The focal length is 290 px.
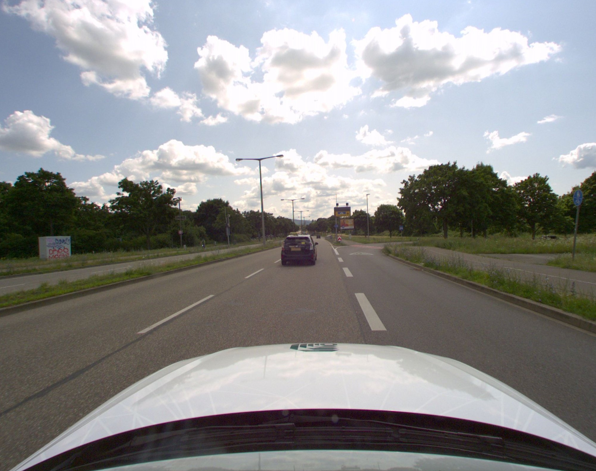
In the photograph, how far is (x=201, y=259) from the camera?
15531 mm

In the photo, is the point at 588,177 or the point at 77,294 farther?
the point at 588,177

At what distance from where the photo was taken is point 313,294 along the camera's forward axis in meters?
7.27

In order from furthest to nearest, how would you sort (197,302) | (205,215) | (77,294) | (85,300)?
(205,215) > (77,294) > (85,300) > (197,302)

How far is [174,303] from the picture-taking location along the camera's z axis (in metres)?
6.52

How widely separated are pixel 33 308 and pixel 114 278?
2814mm

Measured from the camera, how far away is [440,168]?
44.1 m

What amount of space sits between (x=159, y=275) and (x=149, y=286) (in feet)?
7.91

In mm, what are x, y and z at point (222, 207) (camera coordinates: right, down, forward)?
(-19813, -7241, 76775)

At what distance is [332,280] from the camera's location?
366 inches

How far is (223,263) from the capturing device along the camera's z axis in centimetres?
1614

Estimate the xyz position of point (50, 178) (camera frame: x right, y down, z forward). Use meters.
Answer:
(-33.62, -7.66, 40.59)

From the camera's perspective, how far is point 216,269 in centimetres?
1319

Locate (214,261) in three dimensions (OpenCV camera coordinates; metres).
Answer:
(-4.73, 1.46, 16.56)

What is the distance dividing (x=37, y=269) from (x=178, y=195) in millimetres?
34136

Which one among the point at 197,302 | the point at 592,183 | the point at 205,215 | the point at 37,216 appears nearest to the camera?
the point at 197,302

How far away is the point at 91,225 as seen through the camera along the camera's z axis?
53581 millimetres

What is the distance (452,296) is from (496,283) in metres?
1.61

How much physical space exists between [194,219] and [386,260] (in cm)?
7054

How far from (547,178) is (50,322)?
218 feet

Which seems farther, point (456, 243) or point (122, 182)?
point (122, 182)

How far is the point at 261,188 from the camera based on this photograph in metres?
33.6
